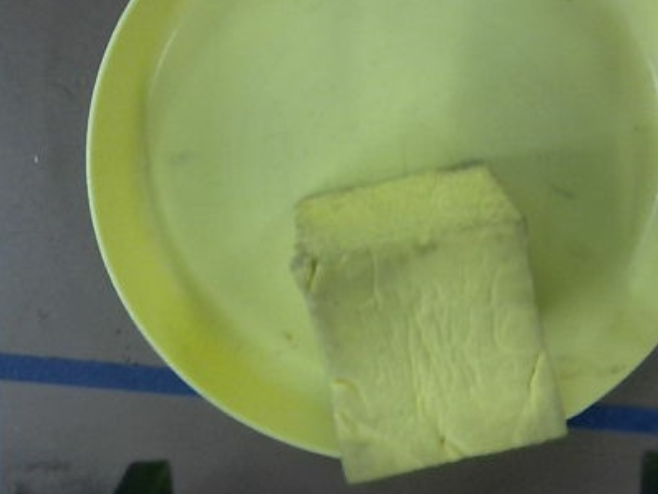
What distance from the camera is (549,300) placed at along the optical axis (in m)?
0.247

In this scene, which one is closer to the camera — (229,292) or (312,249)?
(312,249)

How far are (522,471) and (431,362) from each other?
0.344 feet

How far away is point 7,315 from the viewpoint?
254 millimetres

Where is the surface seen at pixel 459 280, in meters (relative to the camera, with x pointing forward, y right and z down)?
(0.184, 0.031, 0.008)

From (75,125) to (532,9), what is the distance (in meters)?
0.141

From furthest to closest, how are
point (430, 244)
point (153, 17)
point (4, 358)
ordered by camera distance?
point (4, 358)
point (153, 17)
point (430, 244)

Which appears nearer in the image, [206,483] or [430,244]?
[430,244]

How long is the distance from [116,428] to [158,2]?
0.470 ft

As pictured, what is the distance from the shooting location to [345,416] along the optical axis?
0.641 ft

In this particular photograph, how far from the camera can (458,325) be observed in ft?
0.616

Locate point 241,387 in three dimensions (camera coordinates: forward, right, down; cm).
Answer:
(24.6, -2.8, 4.4)

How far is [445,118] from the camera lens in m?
0.230

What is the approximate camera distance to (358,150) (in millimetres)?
233

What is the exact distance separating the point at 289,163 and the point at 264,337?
58mm

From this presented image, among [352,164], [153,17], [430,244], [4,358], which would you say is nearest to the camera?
[430,244]

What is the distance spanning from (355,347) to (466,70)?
0.301 ft

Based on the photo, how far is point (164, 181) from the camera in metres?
0.235

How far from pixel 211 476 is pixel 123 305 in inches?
2.70

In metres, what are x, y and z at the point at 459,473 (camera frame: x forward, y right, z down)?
(0.273, 0.046, 0.079)

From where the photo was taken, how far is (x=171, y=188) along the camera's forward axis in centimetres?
23.6

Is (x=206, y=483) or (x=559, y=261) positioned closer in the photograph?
(x=559, y=261)

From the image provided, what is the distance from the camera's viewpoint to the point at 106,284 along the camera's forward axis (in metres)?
0.250
